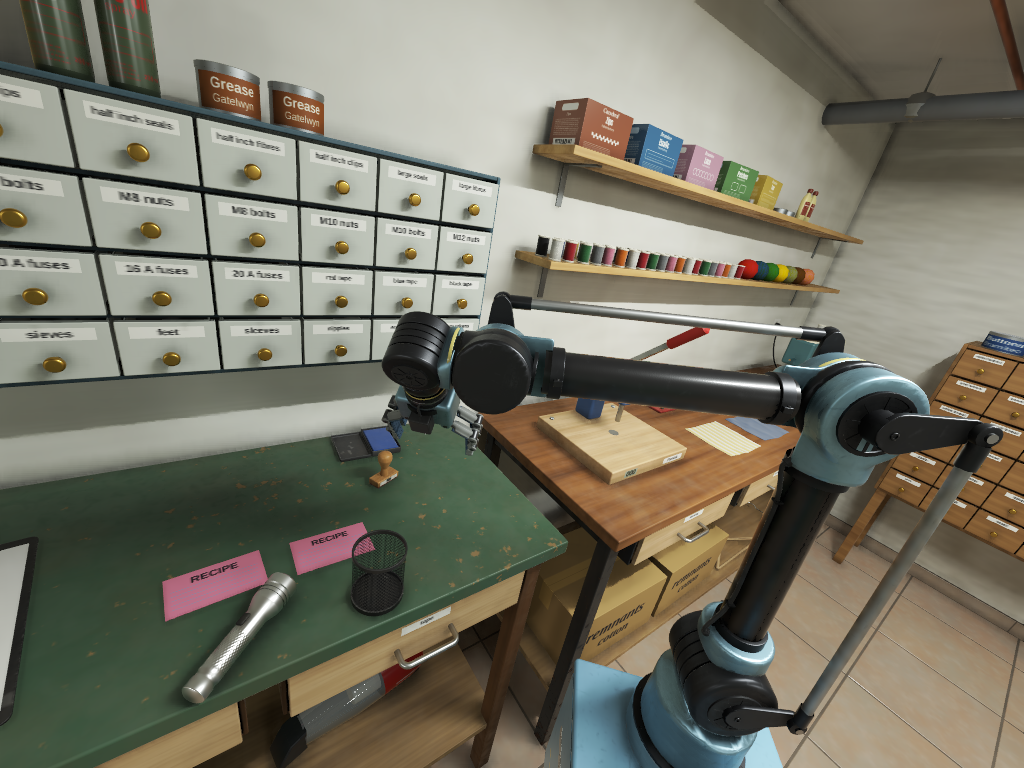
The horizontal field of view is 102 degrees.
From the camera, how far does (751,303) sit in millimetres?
2079

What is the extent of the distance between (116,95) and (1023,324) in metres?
3.152

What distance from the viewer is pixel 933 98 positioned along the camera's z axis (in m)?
1.482

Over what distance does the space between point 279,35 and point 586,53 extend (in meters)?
0.706

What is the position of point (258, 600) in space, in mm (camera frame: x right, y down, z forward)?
(-361, 308, 588)

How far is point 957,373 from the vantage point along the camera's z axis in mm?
1821

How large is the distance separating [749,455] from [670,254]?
0.720 m

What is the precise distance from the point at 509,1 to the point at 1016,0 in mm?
1418

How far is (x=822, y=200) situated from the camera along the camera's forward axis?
2.052 meters

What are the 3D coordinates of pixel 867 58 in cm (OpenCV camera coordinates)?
(135.6, -124.1, 157.6)

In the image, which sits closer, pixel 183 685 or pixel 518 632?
pixel 183 685

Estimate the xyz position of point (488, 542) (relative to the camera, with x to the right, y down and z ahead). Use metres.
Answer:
(-0.046, 0.313, 0.816)

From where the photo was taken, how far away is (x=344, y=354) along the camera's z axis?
2.583 feet

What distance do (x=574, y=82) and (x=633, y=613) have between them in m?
1.554

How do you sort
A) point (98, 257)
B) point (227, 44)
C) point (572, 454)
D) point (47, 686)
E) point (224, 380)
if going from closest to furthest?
point (47, 686), point (98, 257), point (227, 44), point (224, 380), point (572, 454)

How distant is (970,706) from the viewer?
1621 millimetres

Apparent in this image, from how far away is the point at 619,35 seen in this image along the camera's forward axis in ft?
3.479

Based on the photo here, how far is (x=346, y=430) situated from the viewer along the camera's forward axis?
108.7cm

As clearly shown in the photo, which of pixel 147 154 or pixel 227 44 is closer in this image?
pixel 147 154

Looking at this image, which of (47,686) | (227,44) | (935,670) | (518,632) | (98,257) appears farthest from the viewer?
(935,670)

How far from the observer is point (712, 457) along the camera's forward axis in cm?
130.2

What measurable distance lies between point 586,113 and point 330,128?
0.556m

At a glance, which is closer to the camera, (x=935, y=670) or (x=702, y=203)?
(x=702, y=203)
